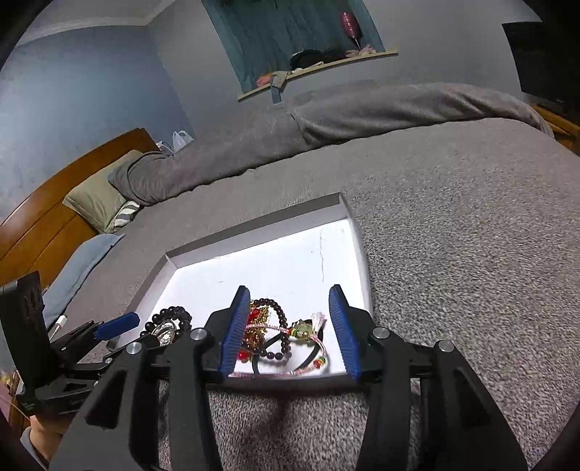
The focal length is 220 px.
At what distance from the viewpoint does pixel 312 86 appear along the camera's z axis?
5.637 ft

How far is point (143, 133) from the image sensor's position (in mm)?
1452

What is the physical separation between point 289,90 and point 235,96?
553mm

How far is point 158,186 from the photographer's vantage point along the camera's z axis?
2.947 feet

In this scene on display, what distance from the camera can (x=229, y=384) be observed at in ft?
0.44

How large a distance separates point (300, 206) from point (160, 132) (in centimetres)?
213.0

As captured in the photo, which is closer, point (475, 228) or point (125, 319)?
point (475, 228)

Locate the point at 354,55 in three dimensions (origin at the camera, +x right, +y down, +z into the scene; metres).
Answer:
(0.663, -1.803, 1.588)

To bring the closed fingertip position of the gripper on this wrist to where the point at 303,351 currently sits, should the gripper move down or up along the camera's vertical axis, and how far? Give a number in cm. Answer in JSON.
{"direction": "down", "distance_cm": 4.6}

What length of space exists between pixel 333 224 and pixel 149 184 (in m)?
1.03

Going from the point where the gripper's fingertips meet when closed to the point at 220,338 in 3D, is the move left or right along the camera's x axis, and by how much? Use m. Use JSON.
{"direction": "left", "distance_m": 0.027}

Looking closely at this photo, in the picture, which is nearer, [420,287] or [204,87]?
[420,287]

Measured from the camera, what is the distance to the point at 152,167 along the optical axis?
3.322 feet

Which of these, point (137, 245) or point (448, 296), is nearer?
point (448, 296)

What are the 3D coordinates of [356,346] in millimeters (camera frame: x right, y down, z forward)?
(25, 39, 72)

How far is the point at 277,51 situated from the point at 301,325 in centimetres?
281.5

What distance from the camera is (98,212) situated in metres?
0.90

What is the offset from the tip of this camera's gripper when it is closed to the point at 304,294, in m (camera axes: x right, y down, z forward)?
(0.014, 0.014, 0.064)

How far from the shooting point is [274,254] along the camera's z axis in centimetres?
26.0

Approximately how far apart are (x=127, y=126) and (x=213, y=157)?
1421mm

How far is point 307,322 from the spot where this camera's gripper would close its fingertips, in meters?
0.05

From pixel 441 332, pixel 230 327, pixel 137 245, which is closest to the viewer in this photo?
pixel 230 327

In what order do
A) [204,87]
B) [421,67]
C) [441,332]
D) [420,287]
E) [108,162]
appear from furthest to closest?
[204,87], [421,67], [108,162], [420,287], [441,332]

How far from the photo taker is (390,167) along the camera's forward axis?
32.5 cm

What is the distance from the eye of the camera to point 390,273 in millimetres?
172

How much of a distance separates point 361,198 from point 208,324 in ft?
0.84

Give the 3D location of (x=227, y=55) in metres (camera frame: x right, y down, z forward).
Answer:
(-0.588, -1.787, 1.596)
